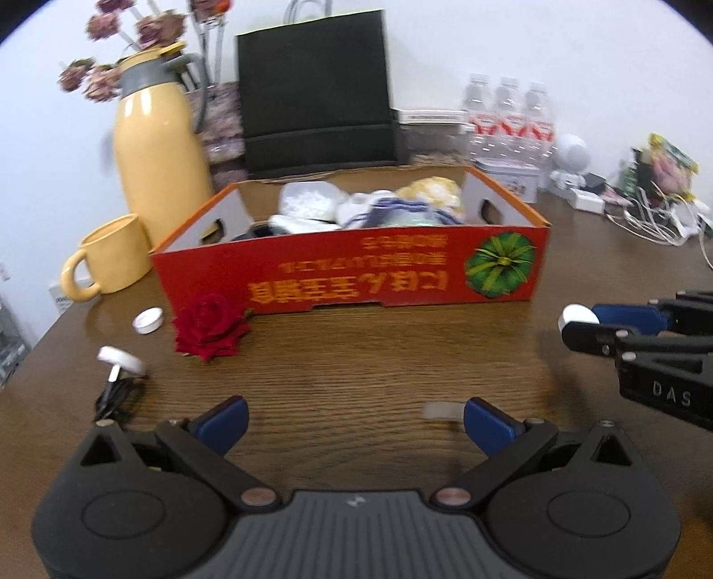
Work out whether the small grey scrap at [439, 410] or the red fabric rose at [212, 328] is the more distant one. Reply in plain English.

For the small grey scrap at [439, 410] versus the red fabric rose at [212, 328], the deeper object is the red fabric rose.

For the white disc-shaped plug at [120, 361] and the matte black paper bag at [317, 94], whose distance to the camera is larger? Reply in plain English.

Between the matte black paper bag at [317, 94] and the white disc-shaped plug at [120, 361], the one that lies farther from the camera is the matte black paper bag.

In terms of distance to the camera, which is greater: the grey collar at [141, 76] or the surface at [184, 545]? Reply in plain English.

Between the grey collar at [141, 76] and the surface at [184, 545], the object deeper in the scene is the grey collar at [141, 76].

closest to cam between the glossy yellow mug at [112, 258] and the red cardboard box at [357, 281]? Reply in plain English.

In this photo, of the glossy yellow mug at [112, 258] and the red cardboard box at [357, 281], the one closer to the camera is the red cardboard box.

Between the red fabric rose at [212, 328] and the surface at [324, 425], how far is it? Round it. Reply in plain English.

Measured point to point, the surface at [324, 425] and the red fabric rose at [212, 328] are 11cm apart.

